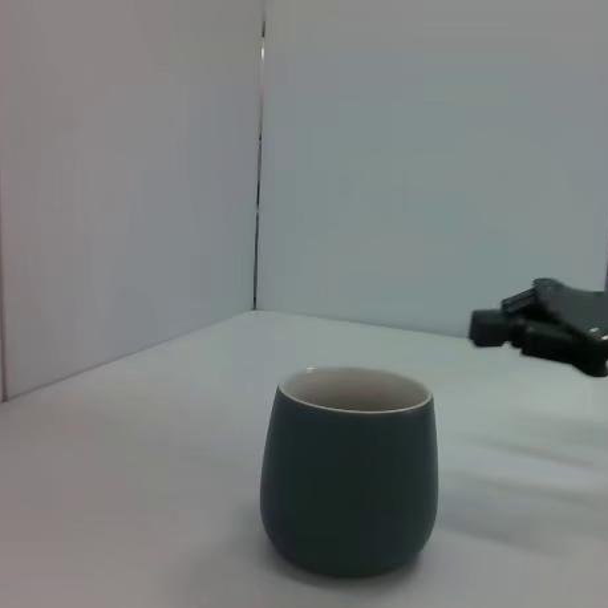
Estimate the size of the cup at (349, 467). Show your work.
Real size: about 11.5 cm
Opposite edges: (349, 367), (349, 578)
Apparent size = 578 - 367 = 211 px
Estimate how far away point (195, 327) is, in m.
0.874
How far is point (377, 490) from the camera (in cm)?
39.5
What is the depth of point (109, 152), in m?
0.687
